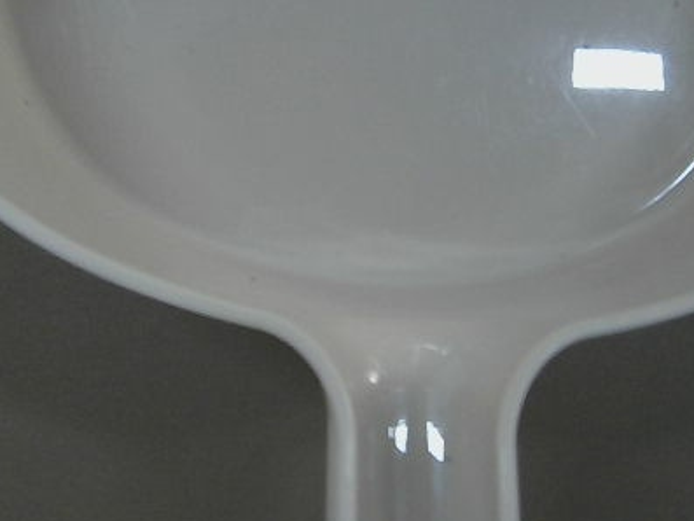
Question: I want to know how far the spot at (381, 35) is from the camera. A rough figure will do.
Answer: Approximately 20 centimeters.

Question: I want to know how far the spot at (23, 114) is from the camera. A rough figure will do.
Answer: Approximately 18 centimeters.

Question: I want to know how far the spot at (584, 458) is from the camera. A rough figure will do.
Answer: Approximately 22 centimeters.

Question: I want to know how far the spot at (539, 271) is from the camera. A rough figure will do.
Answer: Approximately 19 centimeters.

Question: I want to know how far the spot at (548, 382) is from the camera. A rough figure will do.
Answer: Approximately 21 centimeters.

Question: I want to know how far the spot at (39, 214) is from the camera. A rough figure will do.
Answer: Approximately 15 centimeters.

